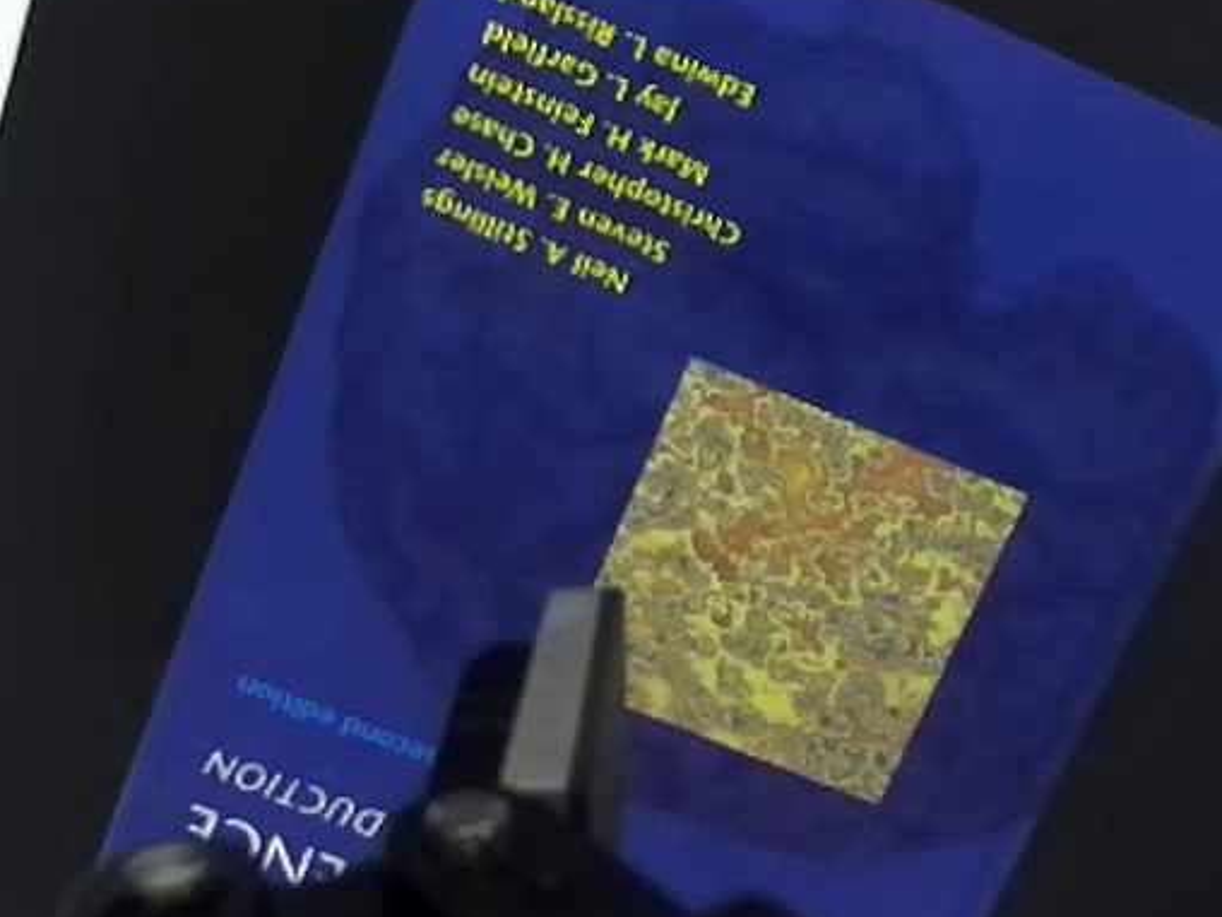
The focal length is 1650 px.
In reality, the mottled gold square is 7.4 centimeters wide.
